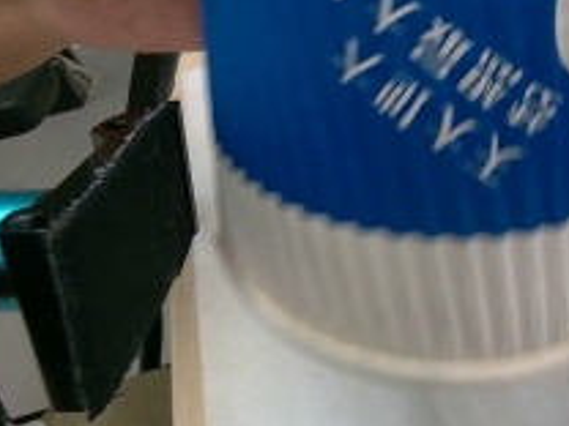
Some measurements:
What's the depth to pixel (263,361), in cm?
Depth: 25.8 centimeters.
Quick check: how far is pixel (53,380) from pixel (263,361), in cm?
18.7 centimeters or so.
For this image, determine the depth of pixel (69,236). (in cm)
It's roughly 7.2 centimeters from the lens.
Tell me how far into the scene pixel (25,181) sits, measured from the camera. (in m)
Pixel (25,181) sits about 1.764 meters away.
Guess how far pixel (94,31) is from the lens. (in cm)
Approximately 20.5 centimeters.
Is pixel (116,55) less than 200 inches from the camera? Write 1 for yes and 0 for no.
1
